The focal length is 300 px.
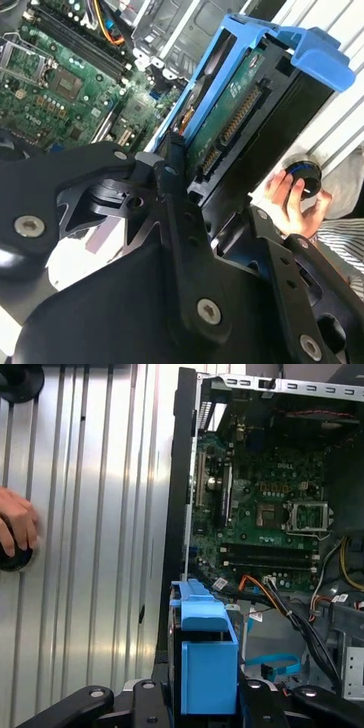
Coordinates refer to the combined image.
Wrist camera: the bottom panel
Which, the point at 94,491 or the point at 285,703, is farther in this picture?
the point at 94,491

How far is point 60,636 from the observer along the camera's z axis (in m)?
0.484

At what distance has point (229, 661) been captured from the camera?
0.112m

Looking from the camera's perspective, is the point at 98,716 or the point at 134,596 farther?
the point at 134,596

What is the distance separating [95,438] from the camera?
1.644 ft

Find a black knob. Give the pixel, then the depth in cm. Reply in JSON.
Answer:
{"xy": [5, 557], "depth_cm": 43.4}

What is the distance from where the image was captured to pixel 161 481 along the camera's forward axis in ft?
1.654

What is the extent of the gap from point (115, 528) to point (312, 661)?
1.201 ft

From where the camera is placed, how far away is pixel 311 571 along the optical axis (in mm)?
486

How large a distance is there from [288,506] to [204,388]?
233 millimetres

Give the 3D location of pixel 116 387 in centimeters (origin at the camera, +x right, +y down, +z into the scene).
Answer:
(-11.1, -26.9, 50.7)

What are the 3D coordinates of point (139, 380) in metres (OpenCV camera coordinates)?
(-0.073, -0.281, 0.509)

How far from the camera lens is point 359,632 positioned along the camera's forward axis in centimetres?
37.6

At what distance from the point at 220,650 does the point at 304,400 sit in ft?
1.105

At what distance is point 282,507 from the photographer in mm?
492

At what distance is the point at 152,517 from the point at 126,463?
0.332 feet

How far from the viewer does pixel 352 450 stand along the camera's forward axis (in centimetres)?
43.4
